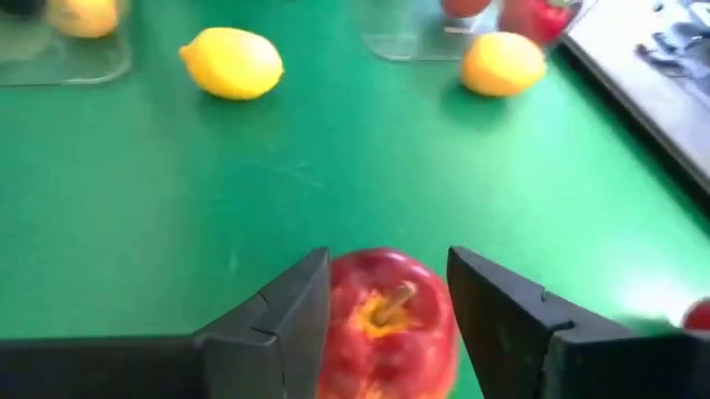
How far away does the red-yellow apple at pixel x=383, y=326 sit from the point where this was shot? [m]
0.128
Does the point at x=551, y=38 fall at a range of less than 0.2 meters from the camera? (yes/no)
No
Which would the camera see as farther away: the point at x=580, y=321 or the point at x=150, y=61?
point at x=150, y=61
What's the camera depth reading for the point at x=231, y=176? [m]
0.244
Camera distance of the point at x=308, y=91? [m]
0.307
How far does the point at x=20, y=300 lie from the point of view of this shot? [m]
0.179
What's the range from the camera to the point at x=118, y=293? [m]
0.190
